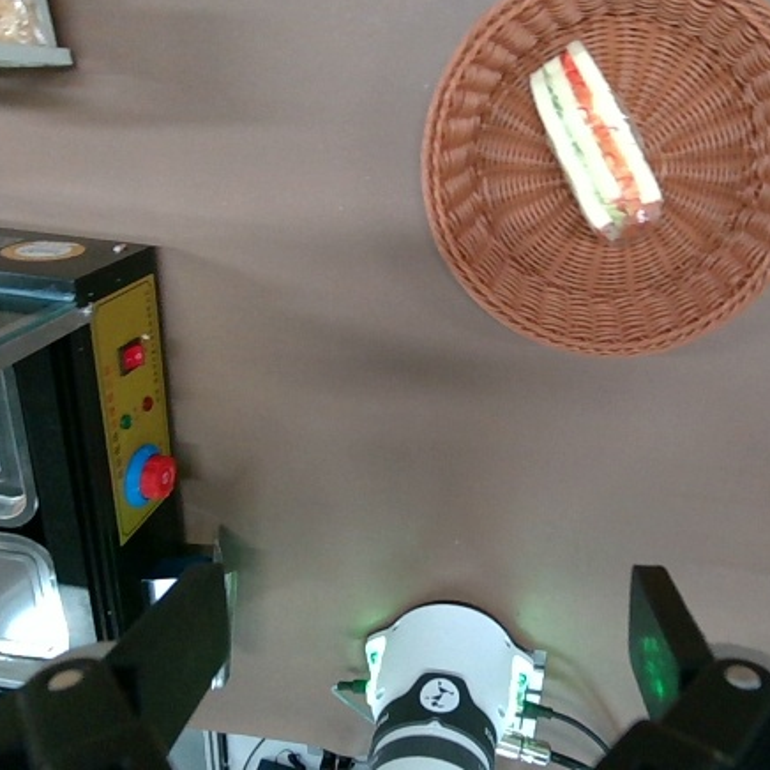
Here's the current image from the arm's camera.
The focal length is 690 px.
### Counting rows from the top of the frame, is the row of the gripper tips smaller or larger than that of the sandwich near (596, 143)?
Larger

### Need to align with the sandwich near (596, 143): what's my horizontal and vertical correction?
8.8 cm right, 14.3 cm up

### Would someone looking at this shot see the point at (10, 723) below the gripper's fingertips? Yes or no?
Yes

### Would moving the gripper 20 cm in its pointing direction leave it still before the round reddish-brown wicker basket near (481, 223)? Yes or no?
Yes

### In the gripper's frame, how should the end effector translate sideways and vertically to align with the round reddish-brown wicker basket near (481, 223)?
1.1 cm right, 9.3 cm up

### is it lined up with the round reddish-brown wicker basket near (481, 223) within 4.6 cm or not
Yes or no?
No

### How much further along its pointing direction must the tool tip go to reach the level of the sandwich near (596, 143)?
About 32.3 cm

